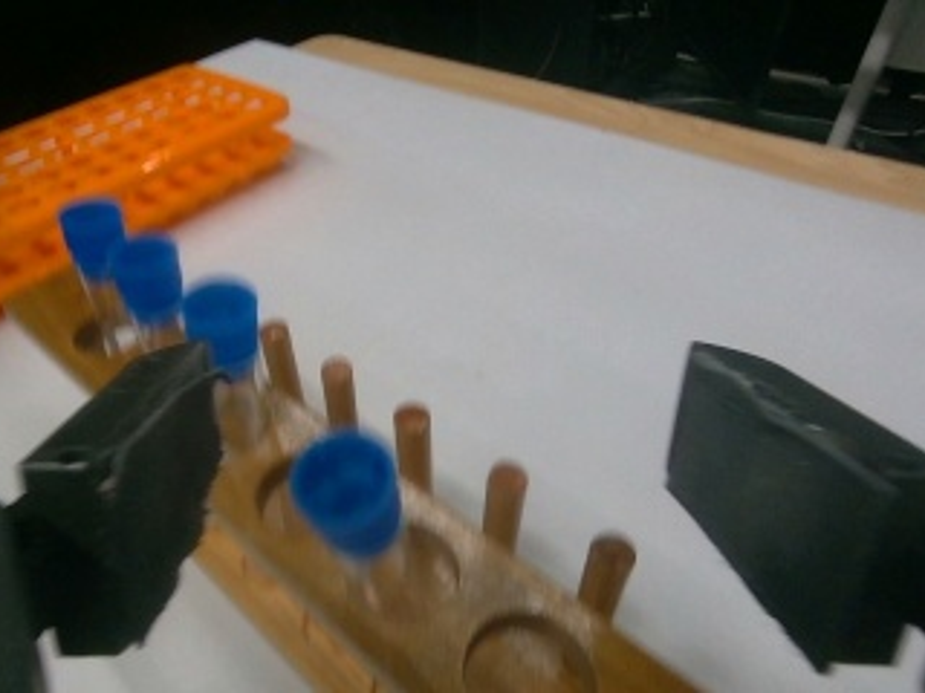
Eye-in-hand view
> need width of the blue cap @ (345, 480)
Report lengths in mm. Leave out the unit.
19
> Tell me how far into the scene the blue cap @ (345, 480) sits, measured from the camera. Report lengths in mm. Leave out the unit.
97
